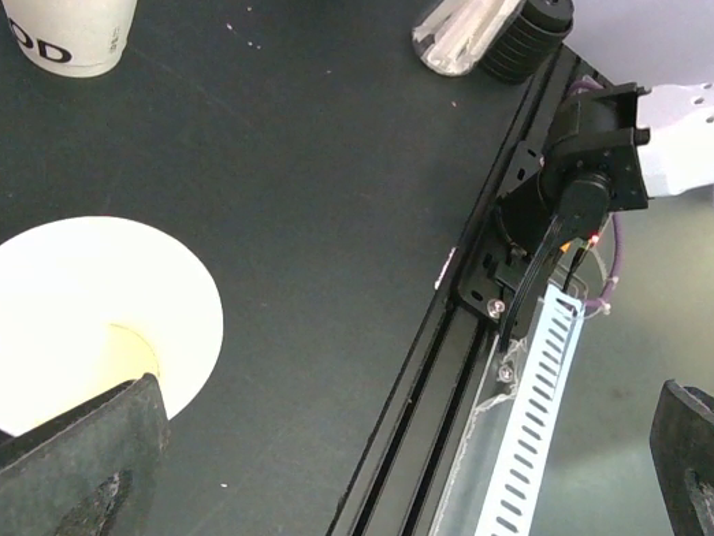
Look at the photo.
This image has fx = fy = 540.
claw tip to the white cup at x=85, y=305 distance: 232 mm
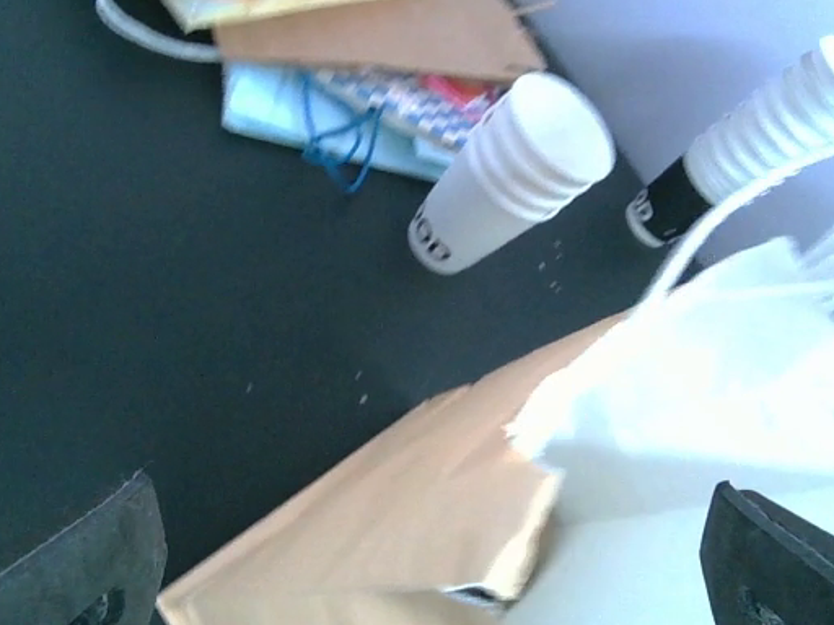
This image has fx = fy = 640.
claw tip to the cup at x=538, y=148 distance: 341 mm
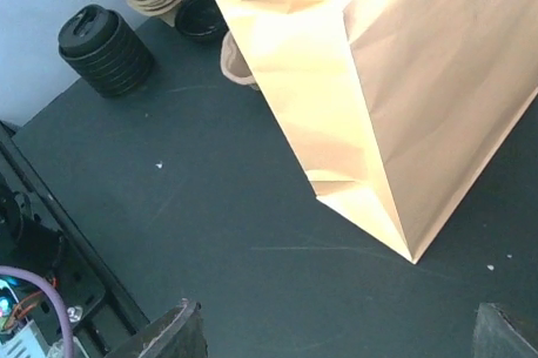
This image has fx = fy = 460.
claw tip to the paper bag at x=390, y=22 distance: 125 mm
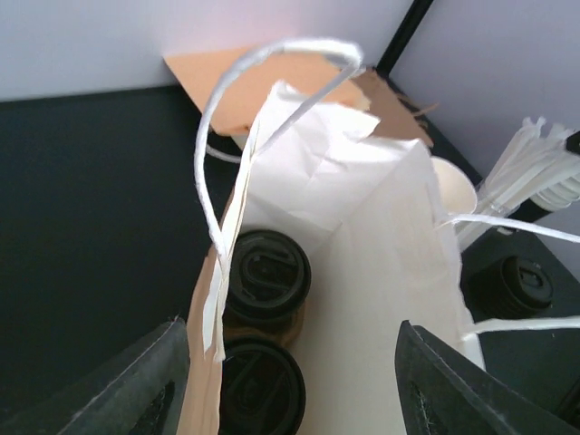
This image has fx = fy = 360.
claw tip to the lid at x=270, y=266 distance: 224 mm
